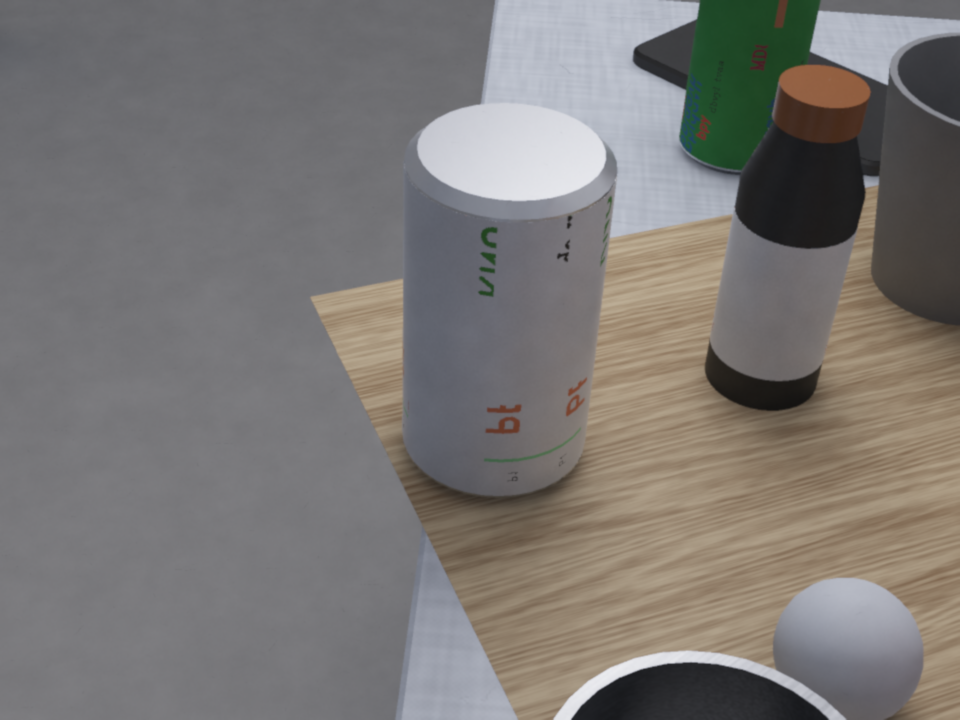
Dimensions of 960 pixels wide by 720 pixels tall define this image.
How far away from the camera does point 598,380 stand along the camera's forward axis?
1.722 ft

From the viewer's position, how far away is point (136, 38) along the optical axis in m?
2.210

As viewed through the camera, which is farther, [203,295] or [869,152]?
[203,295]

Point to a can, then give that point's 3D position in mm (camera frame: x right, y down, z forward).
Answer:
(502, 294), at (7, -20, 413)

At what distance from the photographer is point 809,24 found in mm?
604

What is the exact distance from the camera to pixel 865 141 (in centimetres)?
66.0

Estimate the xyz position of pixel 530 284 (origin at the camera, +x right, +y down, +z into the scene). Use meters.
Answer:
(0.015, -0.023, 0.411)

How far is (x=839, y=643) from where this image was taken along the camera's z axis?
0.381 m

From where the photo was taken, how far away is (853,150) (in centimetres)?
45.8

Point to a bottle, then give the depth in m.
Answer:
[790, 242], 0.467 m

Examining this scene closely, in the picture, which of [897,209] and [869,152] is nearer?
[897,209]

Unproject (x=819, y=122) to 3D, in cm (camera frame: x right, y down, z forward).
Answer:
(11.1, -7.8, 44.5)

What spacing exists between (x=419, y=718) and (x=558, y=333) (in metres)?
0.125

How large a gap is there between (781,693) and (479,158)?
0.613 feet

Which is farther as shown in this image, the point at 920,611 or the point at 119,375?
the point at 119,375

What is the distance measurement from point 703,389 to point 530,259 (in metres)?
0.144

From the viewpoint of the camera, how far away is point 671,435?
502 millimetres

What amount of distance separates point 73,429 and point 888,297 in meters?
1.108

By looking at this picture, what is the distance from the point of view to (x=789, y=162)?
45.7cm
